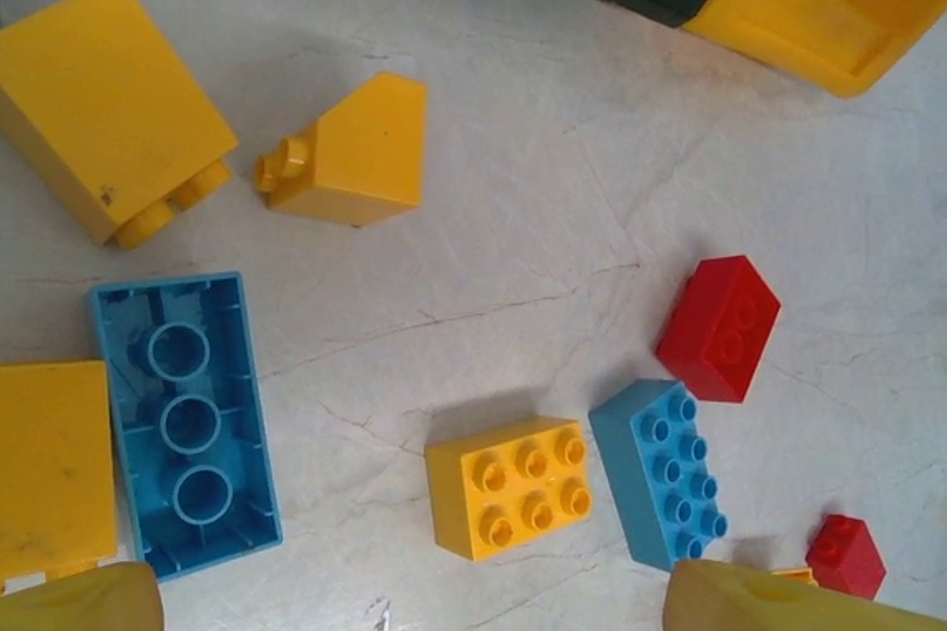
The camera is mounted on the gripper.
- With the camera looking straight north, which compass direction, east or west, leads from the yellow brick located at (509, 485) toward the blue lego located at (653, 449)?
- East.
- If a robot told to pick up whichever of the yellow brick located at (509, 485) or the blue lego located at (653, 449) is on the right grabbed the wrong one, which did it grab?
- The yellow brick.
